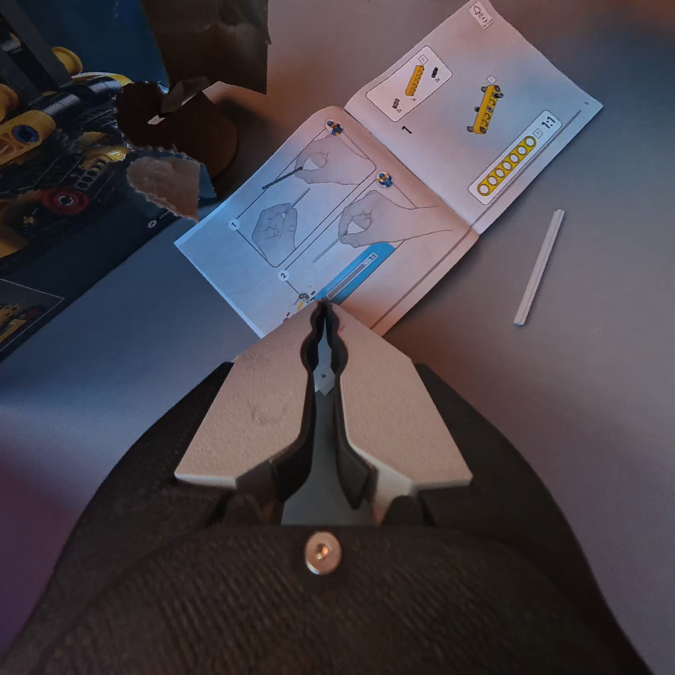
Depth of the open instruction booklet near <397, 203> minus depth of pixel <133, 369>? Measure in inches. No need to be exact. Answer in JSON.
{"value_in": 1}
Pixel <385, 111> is how far from the camera? Measure in inches. No need to be exact. Answer in JSON.
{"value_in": 7}
Estimate the distance from the camera to pixel <325, 379>. Measure in inches. No need to be exact. Answer in JSON.
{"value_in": 6}
